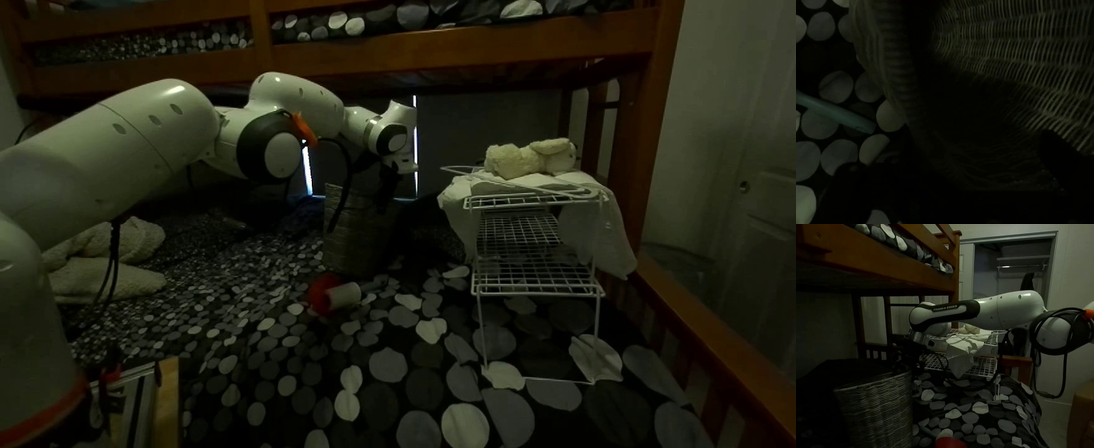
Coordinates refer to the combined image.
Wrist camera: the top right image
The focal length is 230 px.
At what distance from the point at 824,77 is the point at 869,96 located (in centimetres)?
6.9

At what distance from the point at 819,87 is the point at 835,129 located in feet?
0.216

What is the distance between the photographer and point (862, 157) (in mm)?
339

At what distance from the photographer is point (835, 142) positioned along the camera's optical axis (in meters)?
0.329

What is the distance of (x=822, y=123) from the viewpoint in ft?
1.058

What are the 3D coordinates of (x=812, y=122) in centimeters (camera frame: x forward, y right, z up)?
(31.8, -19.0, -1.5)

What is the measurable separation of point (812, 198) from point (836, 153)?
7.0 cm

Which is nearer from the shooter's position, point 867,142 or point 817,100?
point 817,100

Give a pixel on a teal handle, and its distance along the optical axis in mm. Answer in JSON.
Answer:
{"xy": [834, 112], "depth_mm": 316}

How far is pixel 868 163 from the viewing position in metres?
0.342

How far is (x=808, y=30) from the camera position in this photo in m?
0.317

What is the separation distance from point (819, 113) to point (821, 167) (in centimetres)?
7.7

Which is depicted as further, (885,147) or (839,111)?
(885,147)

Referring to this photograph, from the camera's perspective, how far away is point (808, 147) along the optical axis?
31.6 cm

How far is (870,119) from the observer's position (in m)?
0.352

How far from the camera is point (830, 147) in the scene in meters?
0.326

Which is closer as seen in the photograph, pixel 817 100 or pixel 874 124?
pixel 817 100

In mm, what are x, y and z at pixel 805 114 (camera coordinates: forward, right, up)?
(315, -198, -4)
